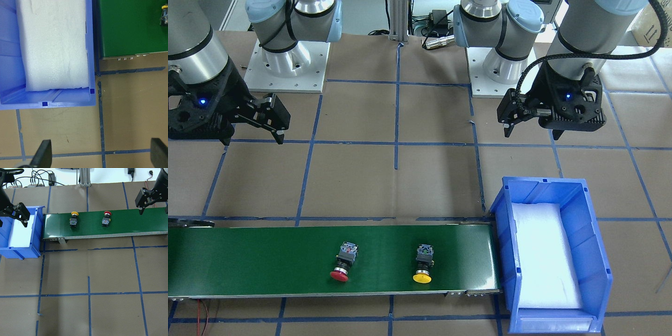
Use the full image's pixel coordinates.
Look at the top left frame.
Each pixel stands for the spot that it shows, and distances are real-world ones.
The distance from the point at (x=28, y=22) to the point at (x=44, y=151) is 36.3cm.
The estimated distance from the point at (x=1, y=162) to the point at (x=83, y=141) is 26.1cm.
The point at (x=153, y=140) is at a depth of 13.8cm.
